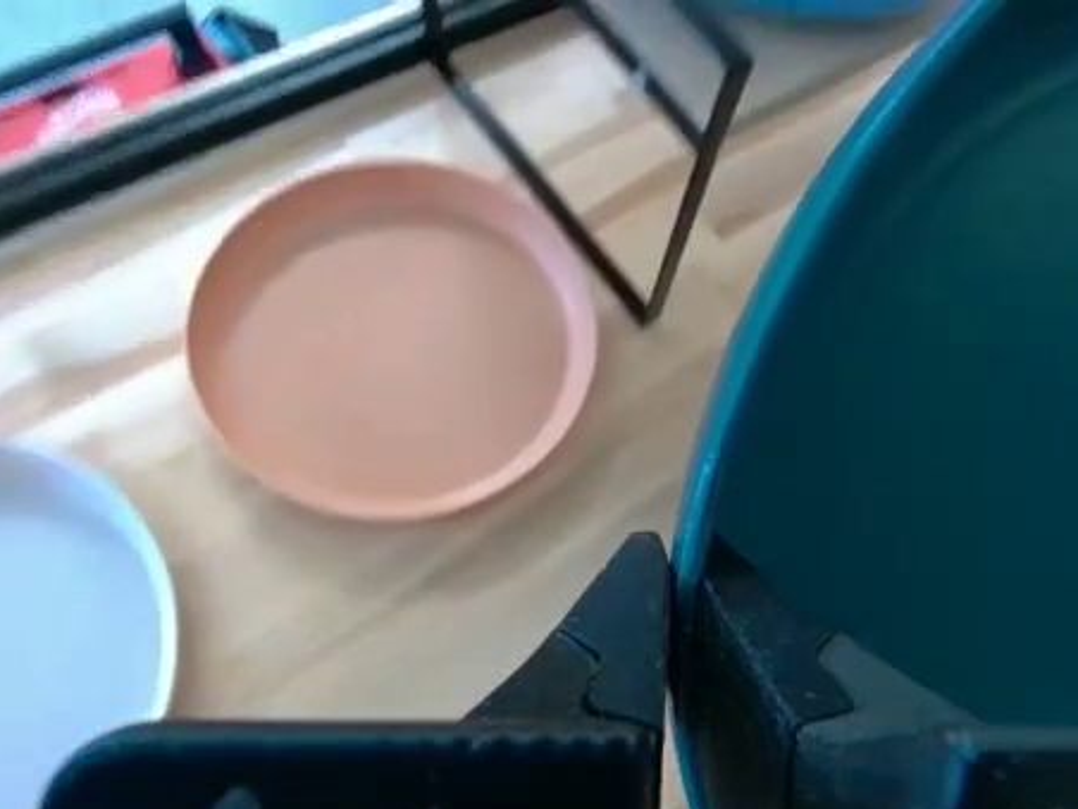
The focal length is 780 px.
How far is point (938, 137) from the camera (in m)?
0.111
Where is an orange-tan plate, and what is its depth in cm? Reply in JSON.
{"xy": [392, 320], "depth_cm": 38.2}
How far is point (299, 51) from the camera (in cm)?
41.4
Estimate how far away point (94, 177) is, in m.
0.372
